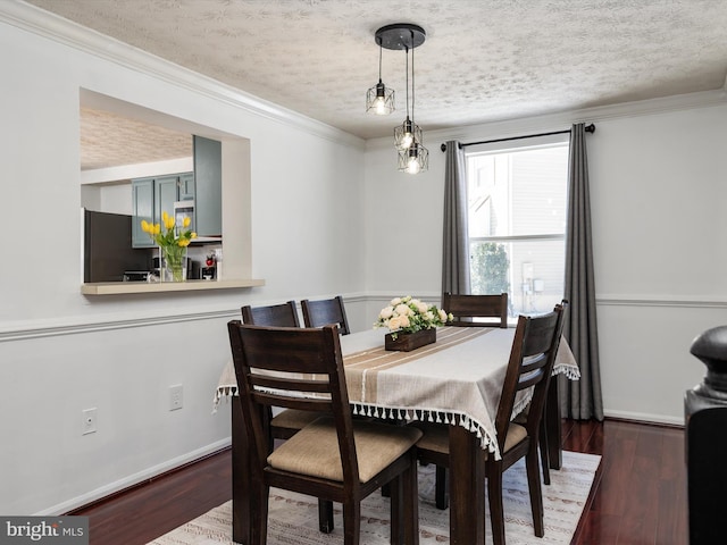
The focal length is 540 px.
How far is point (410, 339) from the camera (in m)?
2.424
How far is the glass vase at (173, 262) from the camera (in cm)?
327.1
